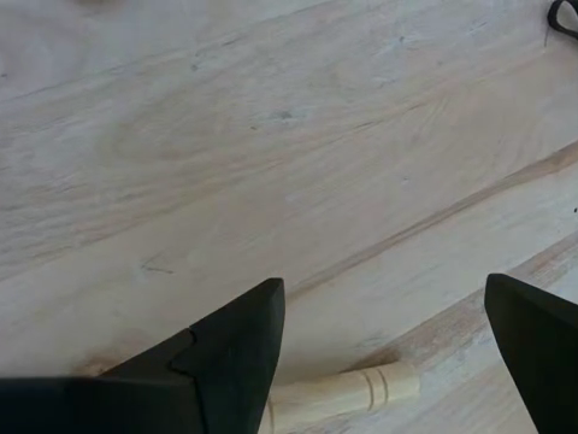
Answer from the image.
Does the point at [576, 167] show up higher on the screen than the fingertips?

Yes

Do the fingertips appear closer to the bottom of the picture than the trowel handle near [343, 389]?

No

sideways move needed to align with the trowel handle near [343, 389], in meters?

Left: 0.011 meters

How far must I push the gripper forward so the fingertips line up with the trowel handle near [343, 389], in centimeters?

2.7 centimeters

